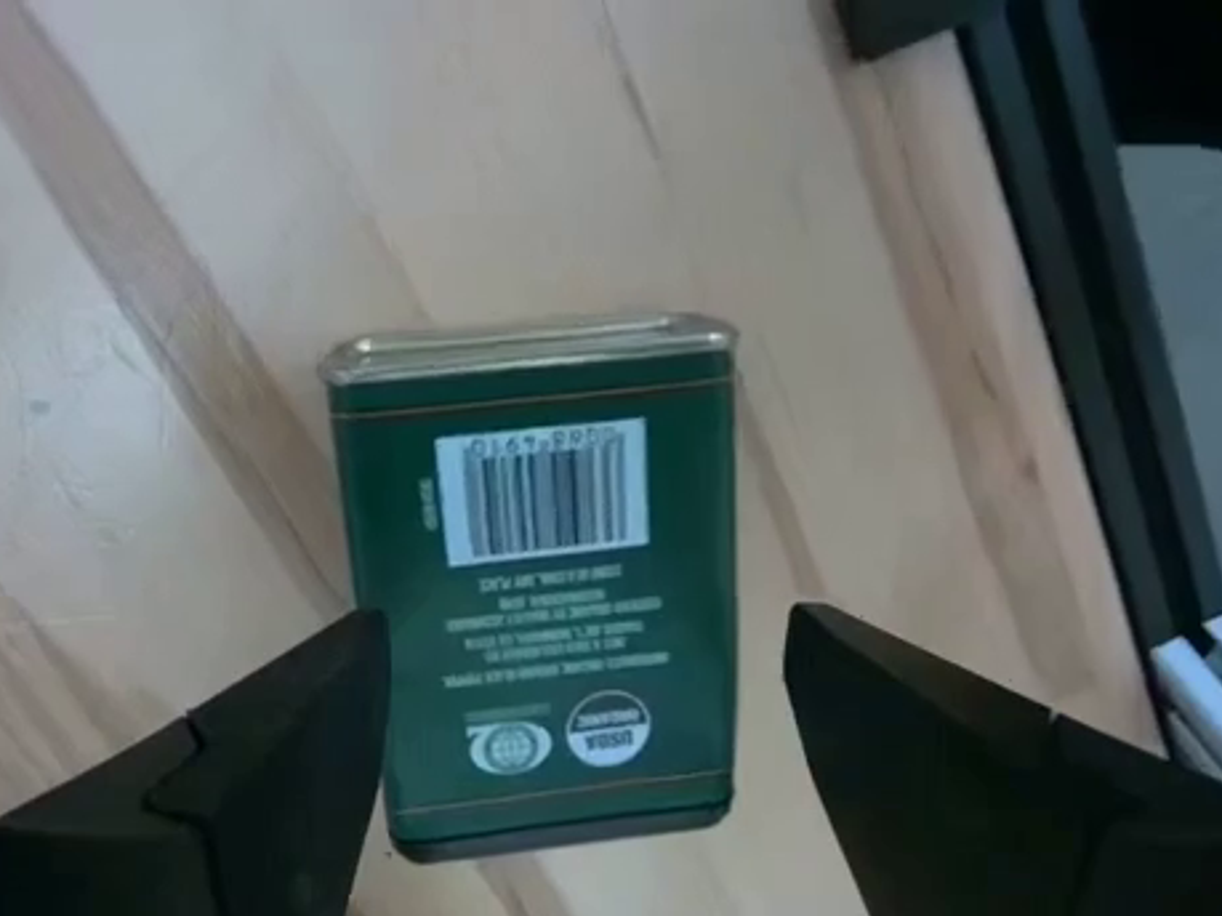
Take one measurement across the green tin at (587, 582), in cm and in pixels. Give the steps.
True size ≈ 5.4 cm
Edges: (361, 602), (733, 570)
Apparent size = √((733 - 361)² + (602 - 570)²) = 373 px
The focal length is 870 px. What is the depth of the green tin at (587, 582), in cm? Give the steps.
Depth = focal length × true size / apparent size = 870 × 5.4 / 373 = 12.6 cm
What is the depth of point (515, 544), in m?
0.12
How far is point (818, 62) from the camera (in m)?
0.14
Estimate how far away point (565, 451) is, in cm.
11.8
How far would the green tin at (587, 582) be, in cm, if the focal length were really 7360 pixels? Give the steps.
Depth = focal length × true size / apparent size = 7360 × 5.4 / 373 = 106.6 cm
